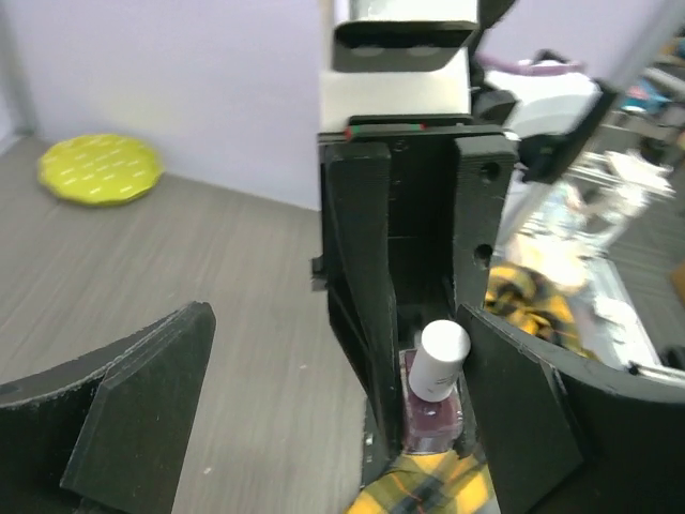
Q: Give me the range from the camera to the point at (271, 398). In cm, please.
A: roughly 57.9 cm
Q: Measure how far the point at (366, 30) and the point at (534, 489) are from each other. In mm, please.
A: roughly 126 mm
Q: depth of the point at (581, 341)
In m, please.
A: roughly 0.786 m
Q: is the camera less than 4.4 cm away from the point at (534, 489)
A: no
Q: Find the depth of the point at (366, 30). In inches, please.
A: roughly 4.8 in
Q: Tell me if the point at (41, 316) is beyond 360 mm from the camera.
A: yes
